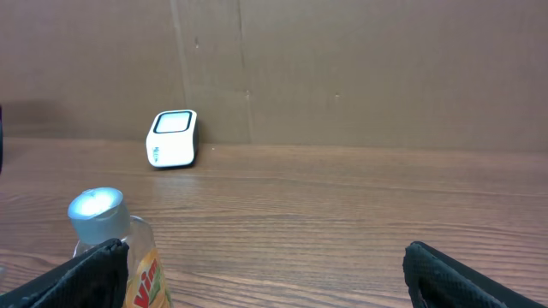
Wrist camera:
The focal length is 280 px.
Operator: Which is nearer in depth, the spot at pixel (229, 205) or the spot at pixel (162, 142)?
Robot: spot at pixel (229, 205)
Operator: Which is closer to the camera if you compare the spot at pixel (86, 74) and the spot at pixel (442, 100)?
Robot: spot at pixel (442, 100)
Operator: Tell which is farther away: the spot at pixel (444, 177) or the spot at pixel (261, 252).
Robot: spot at pixel (444, 177)
